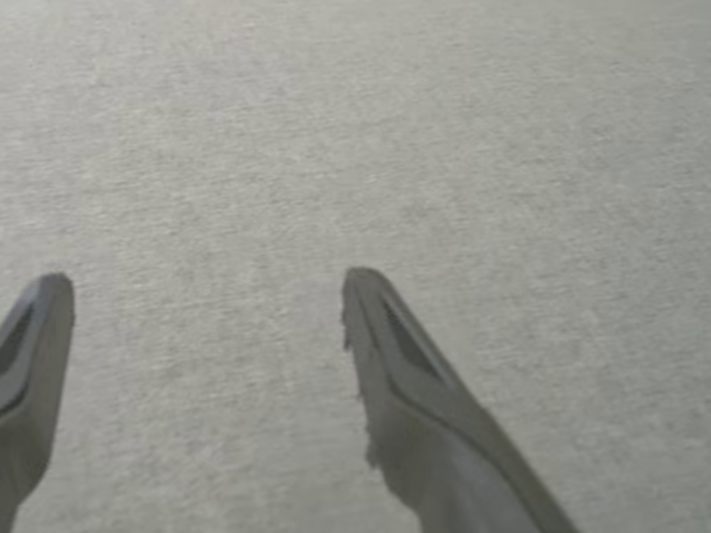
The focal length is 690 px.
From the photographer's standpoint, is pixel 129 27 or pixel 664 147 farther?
pixel 129 27

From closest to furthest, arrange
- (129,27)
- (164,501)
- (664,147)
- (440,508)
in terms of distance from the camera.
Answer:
(440,508) < (164,501) < (664,147) < (129,27)

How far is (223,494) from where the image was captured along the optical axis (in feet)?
0.469

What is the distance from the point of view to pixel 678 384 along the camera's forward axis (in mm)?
181

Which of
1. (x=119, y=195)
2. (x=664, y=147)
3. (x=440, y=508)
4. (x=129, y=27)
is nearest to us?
(x=440, y=508)

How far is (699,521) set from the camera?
0.524 feet

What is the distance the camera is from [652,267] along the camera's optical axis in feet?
0.674

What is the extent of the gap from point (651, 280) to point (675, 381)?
0.104ft

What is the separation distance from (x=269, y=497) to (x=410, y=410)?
75 millimetres

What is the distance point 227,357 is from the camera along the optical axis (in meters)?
0.164

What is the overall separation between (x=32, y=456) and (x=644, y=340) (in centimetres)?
15.4

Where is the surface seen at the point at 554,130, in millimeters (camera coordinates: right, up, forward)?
(65, 46, 245)

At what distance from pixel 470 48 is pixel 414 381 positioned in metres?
0.226

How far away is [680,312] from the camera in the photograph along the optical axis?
196mm

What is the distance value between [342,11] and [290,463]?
0.720 ft

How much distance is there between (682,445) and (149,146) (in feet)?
0.538

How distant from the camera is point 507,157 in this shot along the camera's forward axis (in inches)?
9.14

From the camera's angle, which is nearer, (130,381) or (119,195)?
(130,381)

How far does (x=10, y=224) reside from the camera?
0.597 ft

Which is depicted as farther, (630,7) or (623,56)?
(630,7)

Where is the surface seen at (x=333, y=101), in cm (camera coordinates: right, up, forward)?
(-0.8, 5.9, 24.5)

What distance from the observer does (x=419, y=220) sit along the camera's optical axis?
20.6cm

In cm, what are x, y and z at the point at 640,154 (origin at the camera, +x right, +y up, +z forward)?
(8.9, 3.6, 24.2)
